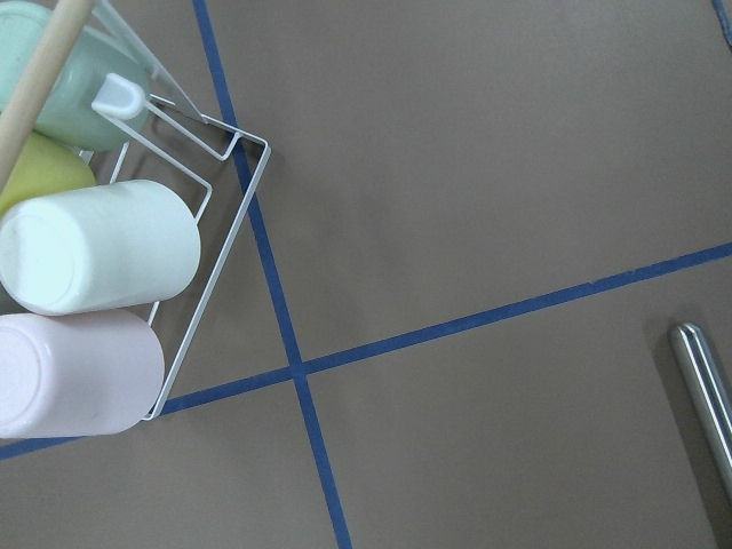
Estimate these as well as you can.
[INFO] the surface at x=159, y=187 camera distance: 0.290 metres
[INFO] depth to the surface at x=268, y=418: 0.401 metres
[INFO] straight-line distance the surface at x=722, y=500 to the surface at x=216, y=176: 0.454 metres
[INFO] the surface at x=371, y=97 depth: 0.417 metres
